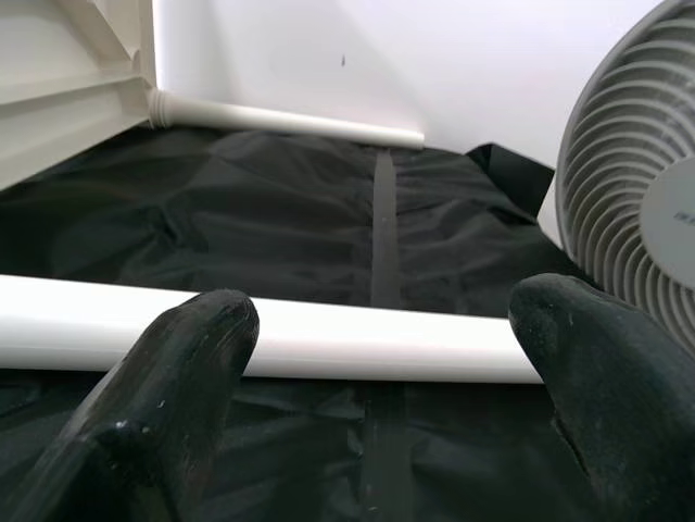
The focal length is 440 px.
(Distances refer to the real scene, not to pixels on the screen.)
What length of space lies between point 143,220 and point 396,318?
196mm

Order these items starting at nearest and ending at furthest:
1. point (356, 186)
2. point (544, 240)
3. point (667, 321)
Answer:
1. point (667, 321)
2. point (544, 240)
3. point (356, 186)

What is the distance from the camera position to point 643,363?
63 millimetres

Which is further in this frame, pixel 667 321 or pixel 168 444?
pixel 667 321

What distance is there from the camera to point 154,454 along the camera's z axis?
0.189 ft

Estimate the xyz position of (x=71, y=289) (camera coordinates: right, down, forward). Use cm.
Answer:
(-11.2, 1.5, 17.9)

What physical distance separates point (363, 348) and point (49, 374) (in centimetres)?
12.7

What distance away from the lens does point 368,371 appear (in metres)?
0.191

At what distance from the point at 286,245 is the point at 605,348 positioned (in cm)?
24.5

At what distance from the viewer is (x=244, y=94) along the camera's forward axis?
0.648 metres

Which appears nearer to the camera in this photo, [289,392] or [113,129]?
[289,392]

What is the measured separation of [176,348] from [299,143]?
0.490 m

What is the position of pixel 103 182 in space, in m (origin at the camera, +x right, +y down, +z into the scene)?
(-0.193, -0.057, 0.349)

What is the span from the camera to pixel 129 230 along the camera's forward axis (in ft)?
0.928

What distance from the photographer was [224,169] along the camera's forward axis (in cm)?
41.0

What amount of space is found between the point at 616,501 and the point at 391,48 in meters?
0.635

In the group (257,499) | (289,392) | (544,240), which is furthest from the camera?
(544,240)

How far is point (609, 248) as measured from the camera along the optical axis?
0.964 ft

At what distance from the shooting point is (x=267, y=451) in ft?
0.525

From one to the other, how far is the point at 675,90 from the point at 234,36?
554mm

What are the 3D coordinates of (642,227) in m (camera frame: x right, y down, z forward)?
(0.183, -0.015, 0.265)

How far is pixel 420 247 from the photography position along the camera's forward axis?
0.319 meters

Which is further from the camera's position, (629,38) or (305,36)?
(305,36)
